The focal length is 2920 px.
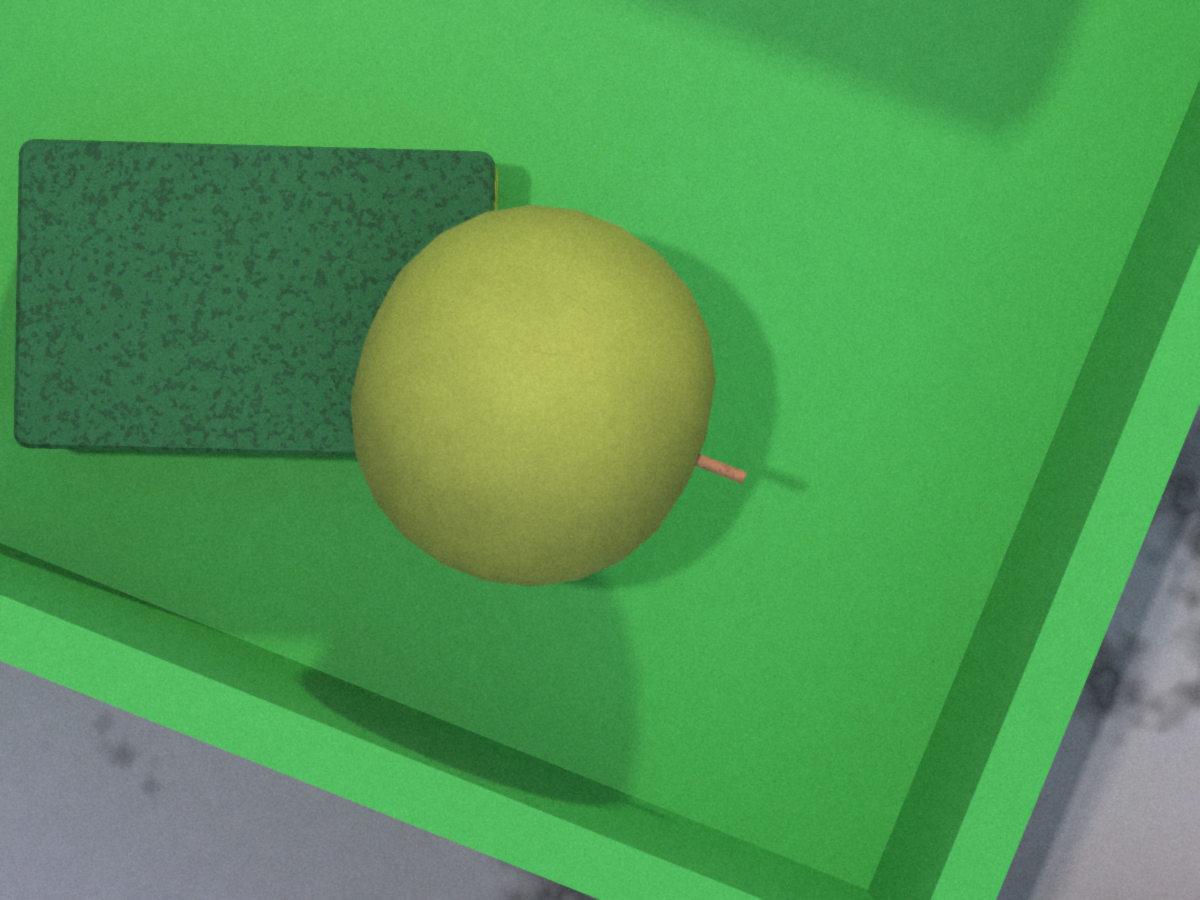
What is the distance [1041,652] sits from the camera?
0.59m

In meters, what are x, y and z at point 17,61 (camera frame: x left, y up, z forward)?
(0.129, 0.086, 0.650)

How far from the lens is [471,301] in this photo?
548 mm

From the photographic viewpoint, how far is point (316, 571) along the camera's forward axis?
2.150 ft

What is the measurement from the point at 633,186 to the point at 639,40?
33 mm

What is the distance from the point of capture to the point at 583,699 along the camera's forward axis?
25.88 inches

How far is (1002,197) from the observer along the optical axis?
0.66m

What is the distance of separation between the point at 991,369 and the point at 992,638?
63 mm

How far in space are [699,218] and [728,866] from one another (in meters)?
0.14

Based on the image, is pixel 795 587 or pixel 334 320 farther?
pixel 795 587

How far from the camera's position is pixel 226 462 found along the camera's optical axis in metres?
0.65

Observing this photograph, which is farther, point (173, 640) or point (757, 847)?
point (757, 847)

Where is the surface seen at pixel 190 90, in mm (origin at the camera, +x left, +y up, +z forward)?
(91, 80, 651)

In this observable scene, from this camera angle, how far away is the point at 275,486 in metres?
0.65

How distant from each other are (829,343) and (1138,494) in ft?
0.31

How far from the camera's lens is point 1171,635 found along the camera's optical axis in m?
0.66
